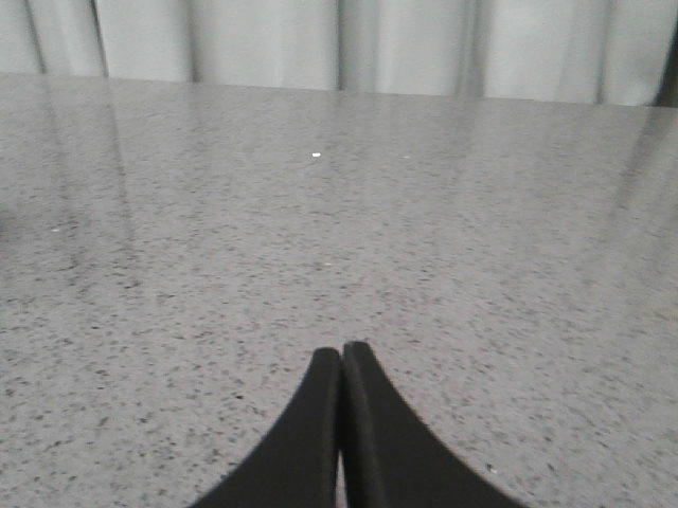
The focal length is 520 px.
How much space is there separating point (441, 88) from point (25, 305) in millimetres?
484

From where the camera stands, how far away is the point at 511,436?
0.184 meters

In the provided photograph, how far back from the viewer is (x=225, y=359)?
8.31 inches

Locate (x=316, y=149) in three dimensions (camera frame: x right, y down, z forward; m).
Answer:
(-0.022, -0.076, 0.423)

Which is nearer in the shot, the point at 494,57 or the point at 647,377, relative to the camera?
the point at 647,377

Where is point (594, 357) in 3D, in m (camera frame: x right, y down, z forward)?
(0.106, 0.048, 0.221)

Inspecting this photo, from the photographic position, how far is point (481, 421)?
0.620ft

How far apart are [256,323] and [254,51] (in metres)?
0.435

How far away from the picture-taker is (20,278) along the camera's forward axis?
253mm

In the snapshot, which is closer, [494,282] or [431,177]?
[494,282]

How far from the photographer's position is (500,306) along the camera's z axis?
0.249 metres

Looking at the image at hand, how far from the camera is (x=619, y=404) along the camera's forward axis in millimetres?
198

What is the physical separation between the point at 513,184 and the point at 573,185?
4.4cm

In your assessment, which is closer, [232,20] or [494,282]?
[494,282]

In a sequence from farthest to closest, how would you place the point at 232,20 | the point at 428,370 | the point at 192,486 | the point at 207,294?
the point at 232,20 → the point at 207,294 → the point at 428,370 → the point at 192,486

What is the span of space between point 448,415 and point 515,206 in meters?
0.192

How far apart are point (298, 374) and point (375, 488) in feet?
0.476

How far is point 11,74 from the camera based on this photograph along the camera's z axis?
589 mm

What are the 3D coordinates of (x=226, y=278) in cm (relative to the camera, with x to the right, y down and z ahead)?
(-5.9, 1.8, 26.0)

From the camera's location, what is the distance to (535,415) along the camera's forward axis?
0.632ft

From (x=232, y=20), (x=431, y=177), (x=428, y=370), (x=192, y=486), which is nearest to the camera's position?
(x=192, y=486)

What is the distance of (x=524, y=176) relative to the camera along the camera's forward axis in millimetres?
393

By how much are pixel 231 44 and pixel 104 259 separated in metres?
0.384
